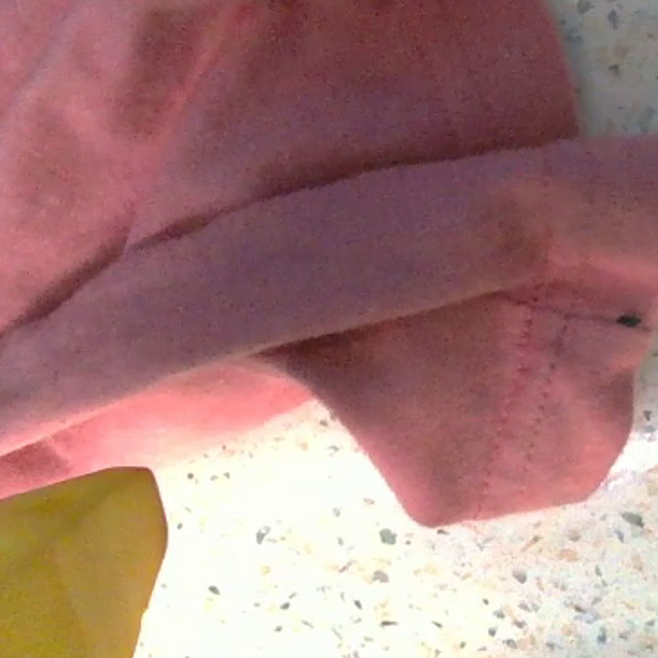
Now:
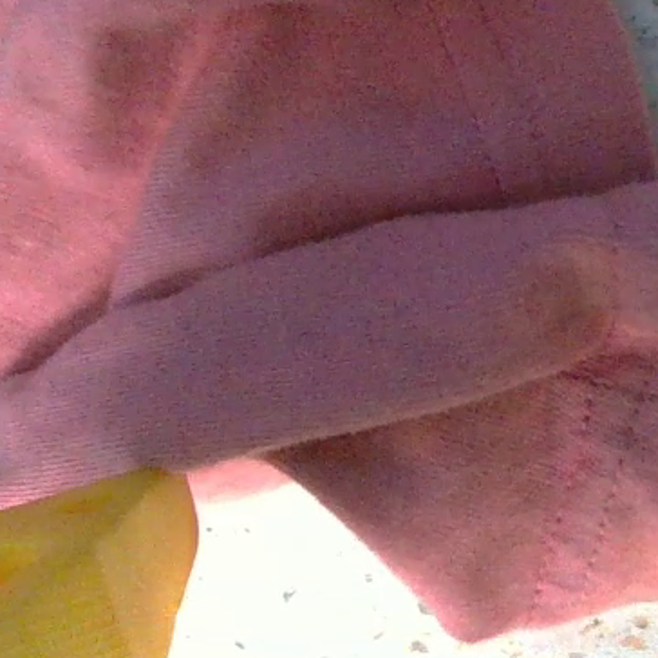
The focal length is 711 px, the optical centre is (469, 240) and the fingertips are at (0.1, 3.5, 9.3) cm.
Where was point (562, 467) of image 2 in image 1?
[506, 375]
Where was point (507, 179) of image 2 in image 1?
[463, 141]
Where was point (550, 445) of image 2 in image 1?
[497, 357]
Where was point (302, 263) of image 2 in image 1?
[298, 204]
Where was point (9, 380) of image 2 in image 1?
[21, 323]
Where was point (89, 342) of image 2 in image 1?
[108, 280]
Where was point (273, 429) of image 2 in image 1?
[277, 330]
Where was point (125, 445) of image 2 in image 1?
[138, 356]
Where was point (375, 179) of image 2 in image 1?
[357, 140]
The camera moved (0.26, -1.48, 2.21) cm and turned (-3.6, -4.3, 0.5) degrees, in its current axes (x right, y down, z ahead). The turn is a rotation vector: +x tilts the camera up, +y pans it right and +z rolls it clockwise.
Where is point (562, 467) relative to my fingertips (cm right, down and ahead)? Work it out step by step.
Same point in image 1: (506, 375)
Lens distortion: small
Without the rotation = (506, 375) rotated by (3.6, 4.3, -0.5) degrees = (560, 329)
Shift in y = 329 - 467 = -138 px
Pixels from centre = 329 - 240 = 89 px
Depth = (focal length × move down - pixels from centre × move ahead) / shift = (711 × (-1.48) - 89 × 2.21) / (-138) = (-1052.28 - 196.69) / (-138) = -1248.97 / (-138) = 9.1 cm
Right of the camera = (x - centre x) × depth / focal length = (562 - 469) × 9.1 / 711 = 1.2 cm
Down from the camera = (y - centre y) × depth / focal length = (467 - 240) × 9.1 / 711 = 2.9 cm
From the fingertips = (right, down, depth) - fingertips = (1.2, 2.9, 9.1) - (0.1, 3.5, 9.3) = (1.1, -0.6, -0.2) cm
Between the fingers? yes
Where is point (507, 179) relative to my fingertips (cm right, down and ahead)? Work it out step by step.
Same point in image 1: (463, 141)
Lens distortion: small
Without the rotation = (463, 141) rotated by (3.6, 4.3, -0.5) degrees = (516, 95)
Shift in y = 95 - 179 = -84 px
Pixels from centre = 95 - 240 = -145 px
Depth = (focal length × move down - pixels from centre × move ahead) / shift = (711 × (-1.48) - (-145) × 2.21) / (-84) = (-1052.28 - (-320.45)) / (-84) = -731.83 / (-84) = 8.7 cm
Right of the camera = (x - centre x) × depth / focal length = (507 - 469) × 8.7 / 711 = 0.5 cm
Down from the camera = (y - centre y) × depth / focal length = (179 - 240) × 8.7 / 711 = -0.7 cm
From the fingertips = (right, down, depth) - fingertips = (0.5, -0.7, 8.7) - (0.1, 3.5, 9.3) = (0.4, -4.2, -0.6) cm
Between the fingers? no
